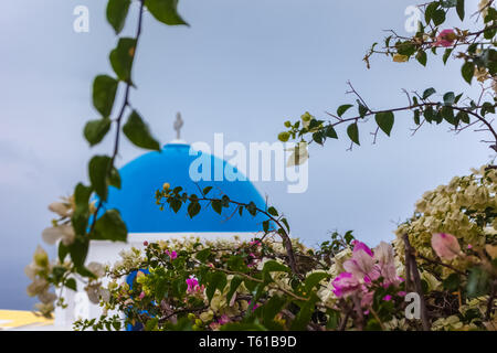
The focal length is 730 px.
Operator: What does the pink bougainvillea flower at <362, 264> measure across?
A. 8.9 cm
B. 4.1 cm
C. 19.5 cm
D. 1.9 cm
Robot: B. 4.1 cm
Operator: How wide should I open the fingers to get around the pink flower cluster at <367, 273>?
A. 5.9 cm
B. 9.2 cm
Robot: B. 9.2 cm
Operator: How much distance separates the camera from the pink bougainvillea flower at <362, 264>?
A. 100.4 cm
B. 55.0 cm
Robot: A. 100.4 cm
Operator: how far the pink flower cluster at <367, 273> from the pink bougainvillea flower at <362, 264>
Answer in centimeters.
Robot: 1.4 cm
